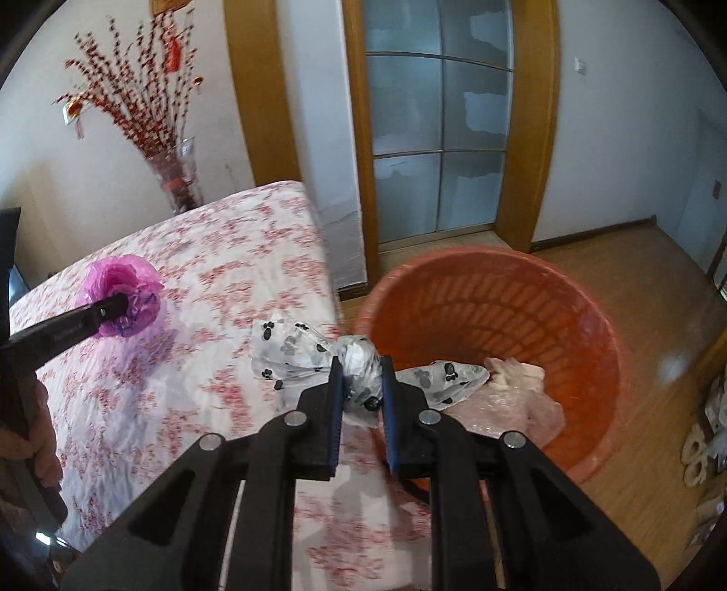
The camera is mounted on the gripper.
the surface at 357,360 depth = 0.116 m
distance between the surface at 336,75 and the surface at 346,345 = 0.912 m
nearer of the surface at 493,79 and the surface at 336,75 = the surface at 336,75
